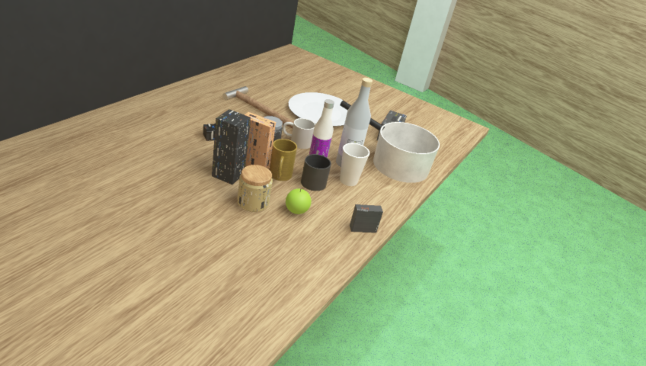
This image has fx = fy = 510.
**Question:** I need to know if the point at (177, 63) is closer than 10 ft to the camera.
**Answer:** Yep.

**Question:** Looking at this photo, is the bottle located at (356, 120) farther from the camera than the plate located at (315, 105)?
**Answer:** Nope.

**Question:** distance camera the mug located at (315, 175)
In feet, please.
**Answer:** 5.0 ft.

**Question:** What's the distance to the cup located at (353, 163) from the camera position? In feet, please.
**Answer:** 5.1 ft.

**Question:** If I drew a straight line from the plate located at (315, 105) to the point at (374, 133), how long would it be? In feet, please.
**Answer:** 0.9 ft.

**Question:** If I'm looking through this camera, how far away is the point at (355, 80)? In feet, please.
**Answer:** 7.5 ft.

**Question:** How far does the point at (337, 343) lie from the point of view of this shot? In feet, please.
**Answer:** 6.5 ft.

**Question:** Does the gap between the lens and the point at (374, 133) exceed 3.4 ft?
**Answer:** Yep.

